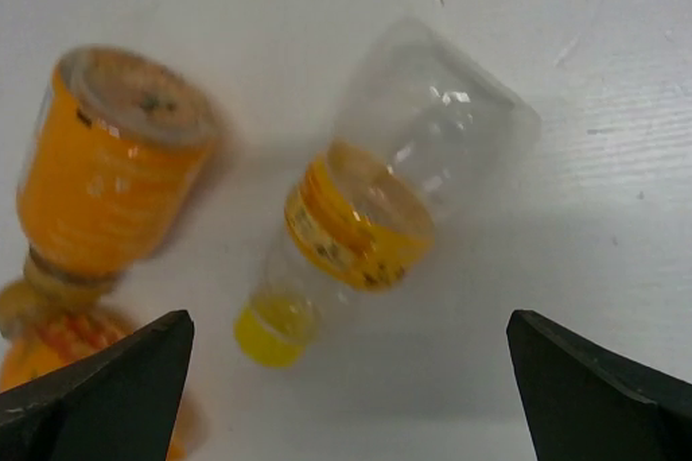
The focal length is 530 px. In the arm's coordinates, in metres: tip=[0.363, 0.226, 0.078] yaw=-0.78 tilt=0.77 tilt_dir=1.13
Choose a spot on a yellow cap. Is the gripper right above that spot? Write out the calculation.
Yellow cap: at (271, 334)
Where the gripper would land: (393, 286)
Gap right in the picture ≈ -0.053 m
Gap up in the picture ≈ -0.024 m
Picture right, in the arm's axes = (cos(yaw), sin(yaw)) = (cos(-0.78), sin(-0.78)) = (0.711, -0.703)
Picture up, in the arm's axes = (-sin(yaw), cos(yaw)) = (0.703, 0.711)
Move = gap right × picture right + gap up × picture up = -0.053 × (0.711, -0.703) + (-0.024) × (0.703, 0.711) = (-0.055, 0.020) m
New position = tip + move = (0.363, 0.226) + (-0.055, 0.020) = (0.308, 0.246) m
Distance to move = √((-0.055)² + 0.020²) = 0.059 m
Lined up (within 0.02 m)? 0.059 ≥ 0.02, so no
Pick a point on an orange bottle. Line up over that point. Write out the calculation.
Orange bottle: at (108, 177)
Where the gripper would land: (393, 286)
Gap right in the picture ≈ -0.104 m
Gap up in the picture ≈ 0.041 m
Picture right, in the arm's axes = (cos(yaw), sin(yaw)) = (cos(-0.78), sin(-0.78)) = (0.711, -0.703)
Picture up, in the arm's axes = (-sin(yaw), cos(yaw)) = (0.703, 0.711)
Move = gap right × picture right + gap up × picture up = -0.104 × (0.711, -0.703) + 0.041 × (0.703, 0.711) = (-0.045, 0.102) m
New position = tip + move = (0.363, 0.226) + (-0.045, 0.102) = (0.318, 0.328) m
Distance to move = √((-0.045)² + 0.102²) = 0.111 m
Lined up to begin with (within 0.02 m)? 0.111 ≥ 0.02, so no
